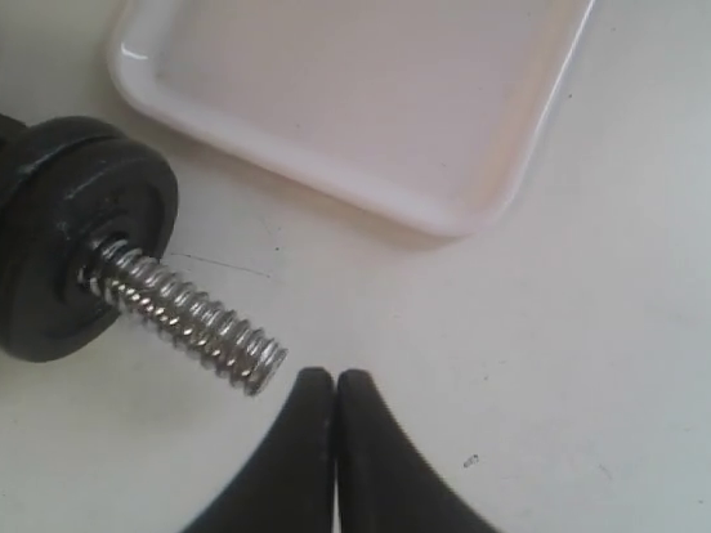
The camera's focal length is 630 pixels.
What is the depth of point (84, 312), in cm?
23.6
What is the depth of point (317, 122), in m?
0.315
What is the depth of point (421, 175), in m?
0.307
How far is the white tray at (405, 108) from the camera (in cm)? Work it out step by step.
True size ≈ 19.1 cm
Edge pixels: (155, 117), (545, 117)
Apparent size = 545 − 155 = 390 px
Depth = focal length × true size ÷ apparent size = 630 × 19.1 ÷ 390 = 30.9 cm
